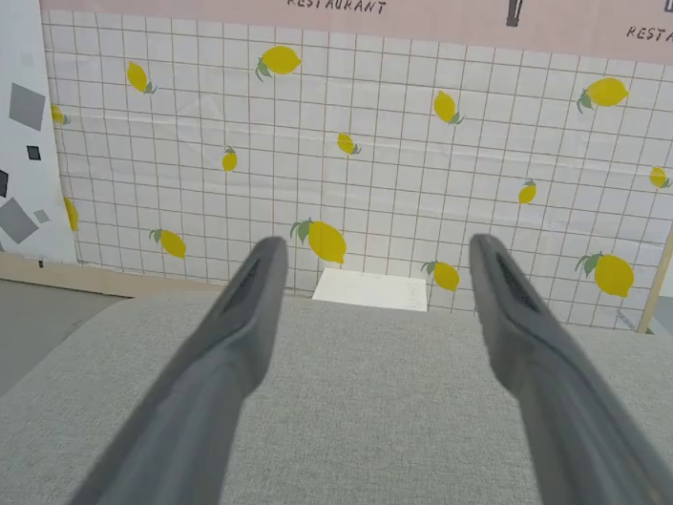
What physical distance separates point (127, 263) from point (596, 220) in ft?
3.302

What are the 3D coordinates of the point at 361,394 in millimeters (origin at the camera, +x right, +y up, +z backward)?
(18, -104, -353)

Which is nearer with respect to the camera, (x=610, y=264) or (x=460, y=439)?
(x=460, y=439)

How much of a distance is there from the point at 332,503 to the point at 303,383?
10.5 centimetres

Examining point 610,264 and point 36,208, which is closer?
point 610,264

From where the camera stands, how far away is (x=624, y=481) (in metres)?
0.063

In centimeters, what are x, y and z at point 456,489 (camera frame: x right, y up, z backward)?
(7.0, -13.9, -28.1)

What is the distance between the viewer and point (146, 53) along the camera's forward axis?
876 millimetres

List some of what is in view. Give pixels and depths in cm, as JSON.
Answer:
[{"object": "wall panel", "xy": [372, 139], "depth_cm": 88.4}]

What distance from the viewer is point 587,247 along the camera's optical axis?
0.904 metres

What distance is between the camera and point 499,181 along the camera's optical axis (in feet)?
2.887

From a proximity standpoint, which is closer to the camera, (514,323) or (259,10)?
(514,323)

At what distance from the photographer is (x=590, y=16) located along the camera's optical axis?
0.743m

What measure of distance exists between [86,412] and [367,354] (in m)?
0.211

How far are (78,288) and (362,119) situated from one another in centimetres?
79.8

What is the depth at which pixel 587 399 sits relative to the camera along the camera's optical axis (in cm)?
7.5

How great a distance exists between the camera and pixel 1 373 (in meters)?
0.919

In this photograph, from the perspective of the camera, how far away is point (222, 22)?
0.831 meters
